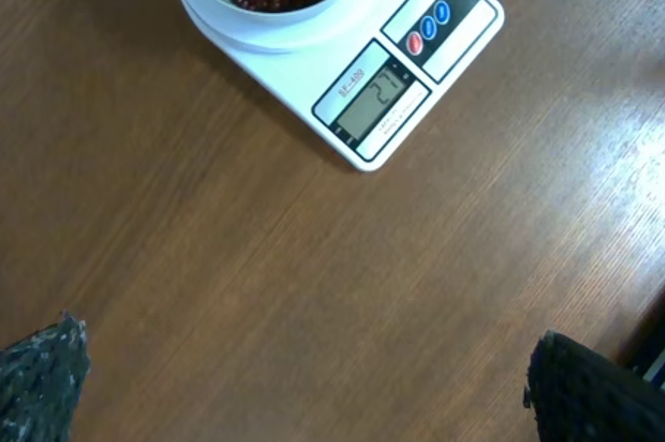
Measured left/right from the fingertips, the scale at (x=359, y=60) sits 1.2 inches to the right.
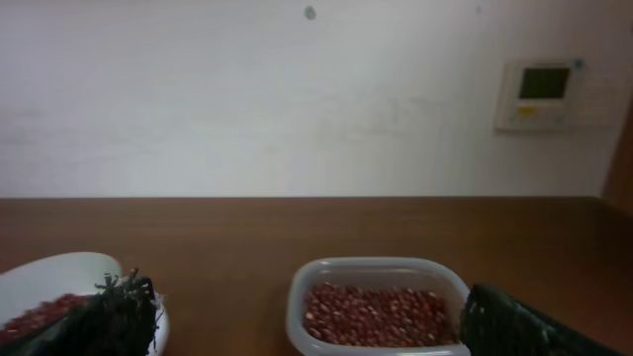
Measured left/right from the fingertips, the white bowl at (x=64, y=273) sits 10.0 inches to the left.
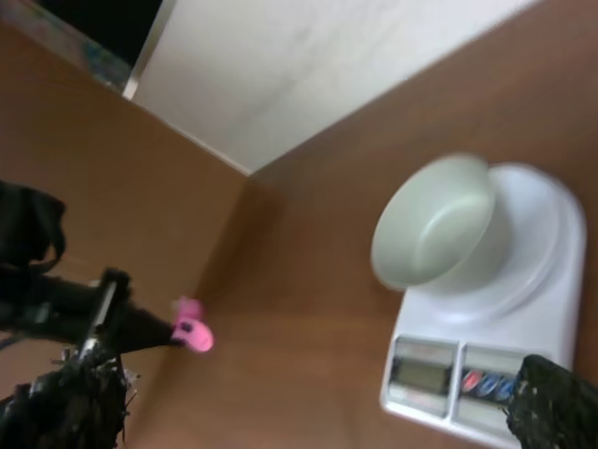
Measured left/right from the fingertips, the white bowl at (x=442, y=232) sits 4.2 inches to the right.
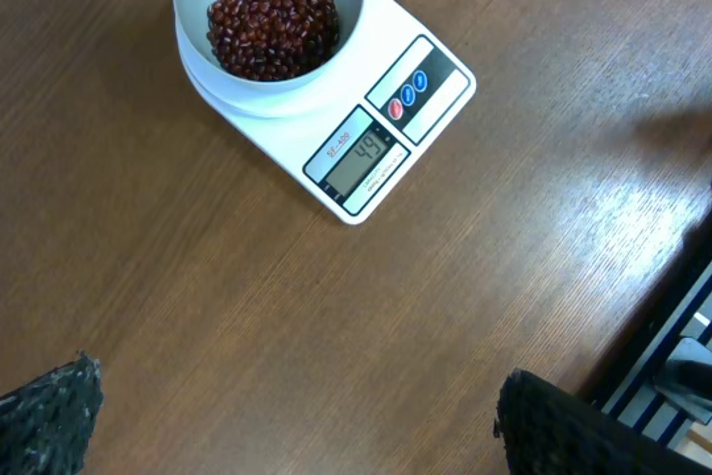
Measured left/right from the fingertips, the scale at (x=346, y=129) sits 1.2 inches to the right.
